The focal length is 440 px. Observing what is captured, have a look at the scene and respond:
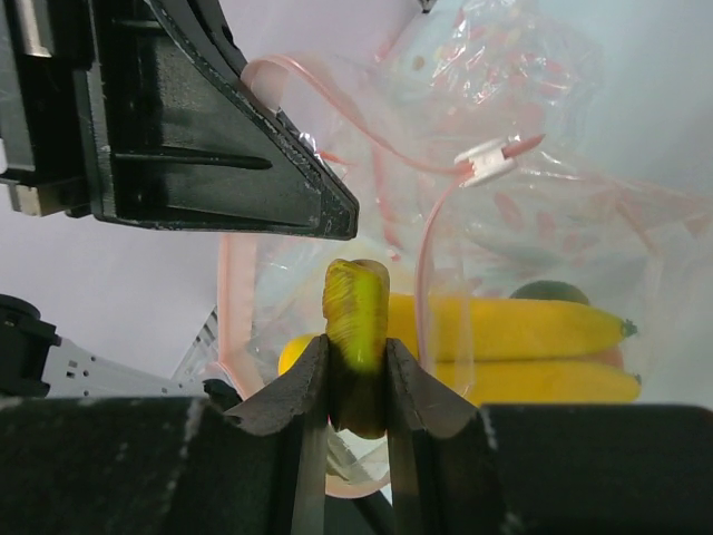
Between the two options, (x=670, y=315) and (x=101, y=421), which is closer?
(x=101, y=421)

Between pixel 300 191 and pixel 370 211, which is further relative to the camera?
pixel 370 211

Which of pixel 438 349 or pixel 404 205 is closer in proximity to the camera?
pixel 438 349

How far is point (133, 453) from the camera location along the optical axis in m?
0.033

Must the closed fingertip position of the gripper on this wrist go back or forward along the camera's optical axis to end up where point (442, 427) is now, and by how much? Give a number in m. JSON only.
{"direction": "back", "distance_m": 0.107}

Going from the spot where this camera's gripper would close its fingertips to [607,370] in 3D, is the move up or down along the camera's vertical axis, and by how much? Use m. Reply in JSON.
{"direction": "down", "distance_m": 0.036}

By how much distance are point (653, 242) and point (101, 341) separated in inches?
31.75

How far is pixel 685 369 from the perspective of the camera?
350mm

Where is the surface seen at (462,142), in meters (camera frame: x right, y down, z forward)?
(0.133, -0.161, 0.556)

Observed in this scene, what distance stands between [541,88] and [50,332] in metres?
0.565

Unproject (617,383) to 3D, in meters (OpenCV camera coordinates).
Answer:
(0.134, 0.059, 0.226)

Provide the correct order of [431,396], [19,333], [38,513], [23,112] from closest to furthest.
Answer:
[38,513], [431,396], [23,112], [19,333]

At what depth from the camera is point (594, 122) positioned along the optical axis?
0.468 meters

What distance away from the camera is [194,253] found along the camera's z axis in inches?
30.80

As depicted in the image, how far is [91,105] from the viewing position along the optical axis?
0.422 feet

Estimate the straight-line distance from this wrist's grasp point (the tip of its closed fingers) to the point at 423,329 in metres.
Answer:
0.041

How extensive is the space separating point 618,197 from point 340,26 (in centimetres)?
55.2

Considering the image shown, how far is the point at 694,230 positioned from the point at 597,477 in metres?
0.443

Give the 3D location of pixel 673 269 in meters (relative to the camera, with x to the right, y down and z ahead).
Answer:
(0.273, -0.001, 0.378)

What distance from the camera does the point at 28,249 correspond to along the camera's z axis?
2.081 feet

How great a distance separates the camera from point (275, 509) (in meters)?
0.060

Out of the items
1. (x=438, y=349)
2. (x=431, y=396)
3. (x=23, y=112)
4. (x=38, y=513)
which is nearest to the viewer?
(x=38, y=513)

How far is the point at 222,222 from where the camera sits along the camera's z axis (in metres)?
0.152

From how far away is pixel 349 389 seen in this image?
0.124 m

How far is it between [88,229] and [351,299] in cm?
67.1

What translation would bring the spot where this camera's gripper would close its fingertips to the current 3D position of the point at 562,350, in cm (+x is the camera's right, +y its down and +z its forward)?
(10.3, 2.3, 7.0)

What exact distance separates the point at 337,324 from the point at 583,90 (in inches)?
19.14
